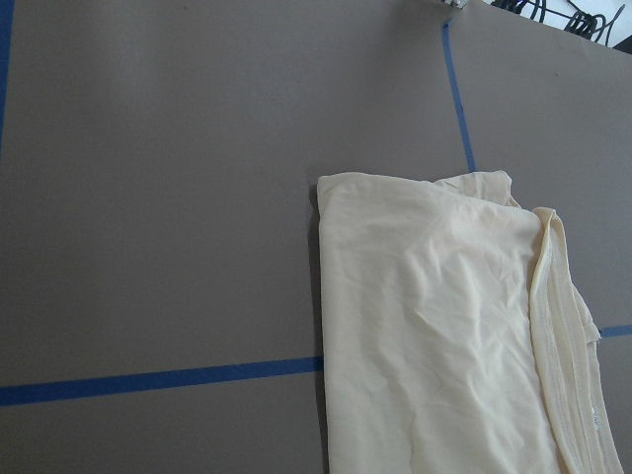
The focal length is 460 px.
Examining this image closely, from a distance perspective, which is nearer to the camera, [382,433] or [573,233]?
[382,433]

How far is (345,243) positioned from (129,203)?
16.0 cm

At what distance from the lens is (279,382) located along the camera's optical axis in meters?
0.311

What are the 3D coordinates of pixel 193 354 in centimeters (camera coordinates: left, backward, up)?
(7.9, -29.3, -7.3)

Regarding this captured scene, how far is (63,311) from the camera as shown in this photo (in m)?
0.268

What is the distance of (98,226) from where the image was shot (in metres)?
0.291

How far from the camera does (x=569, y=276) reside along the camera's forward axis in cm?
46.2

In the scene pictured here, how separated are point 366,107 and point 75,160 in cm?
24.7

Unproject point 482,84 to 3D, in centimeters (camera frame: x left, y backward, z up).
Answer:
(-18.3, -50.5, 17.1)

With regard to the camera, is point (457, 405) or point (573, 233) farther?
point (573, 233)

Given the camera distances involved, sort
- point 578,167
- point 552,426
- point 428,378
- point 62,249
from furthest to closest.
point 578,167, point 552,426, point 428,378, point 62,249

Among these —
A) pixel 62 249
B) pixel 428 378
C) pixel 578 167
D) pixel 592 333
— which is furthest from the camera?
pixel 578 167

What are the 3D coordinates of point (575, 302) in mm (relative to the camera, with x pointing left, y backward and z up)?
(-257, -456, -63)

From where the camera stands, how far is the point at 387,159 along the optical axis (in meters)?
0.413

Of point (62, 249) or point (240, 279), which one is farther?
point (240, 279)

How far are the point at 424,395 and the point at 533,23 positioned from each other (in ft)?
1.656

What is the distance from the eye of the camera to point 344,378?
1.063 ft

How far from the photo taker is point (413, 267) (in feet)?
1.253

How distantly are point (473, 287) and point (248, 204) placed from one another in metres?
0.208

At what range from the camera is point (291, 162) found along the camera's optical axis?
36.8 centimetres

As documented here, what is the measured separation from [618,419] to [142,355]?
448 mm

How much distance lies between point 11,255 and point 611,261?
56.6cm

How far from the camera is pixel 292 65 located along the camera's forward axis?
1.303 feet
